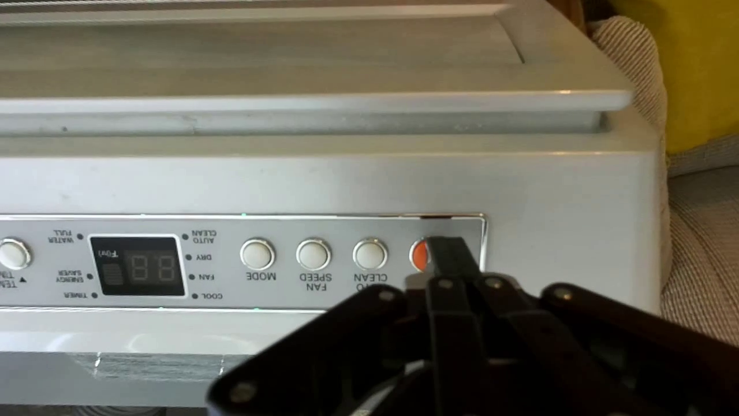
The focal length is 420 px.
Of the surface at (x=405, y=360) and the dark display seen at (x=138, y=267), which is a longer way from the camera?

The dark display seen at (x=138, y=267) is deeper.

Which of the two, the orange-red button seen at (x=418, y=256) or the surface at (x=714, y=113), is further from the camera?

The more distant is the surface at (x=714, y=113).

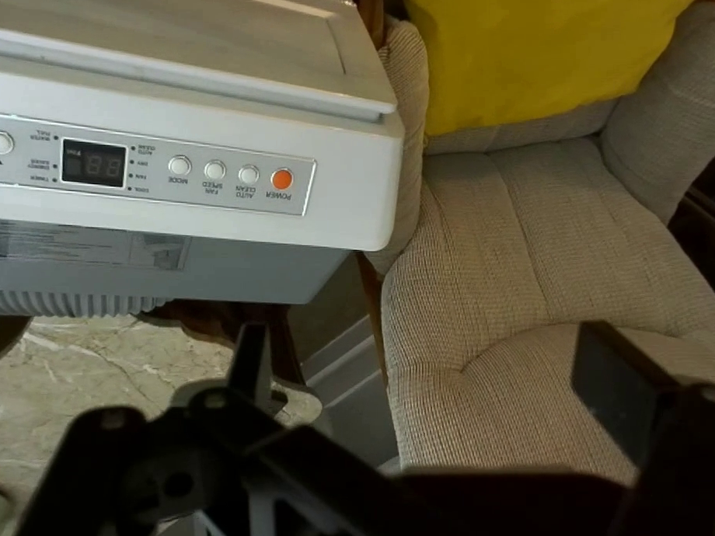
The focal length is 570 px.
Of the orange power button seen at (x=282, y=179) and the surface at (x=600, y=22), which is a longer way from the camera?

The surface at (x=600, y=22) is deeper.

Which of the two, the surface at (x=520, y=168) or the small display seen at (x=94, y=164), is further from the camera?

The more distant is the surface at (x=520, y=168).

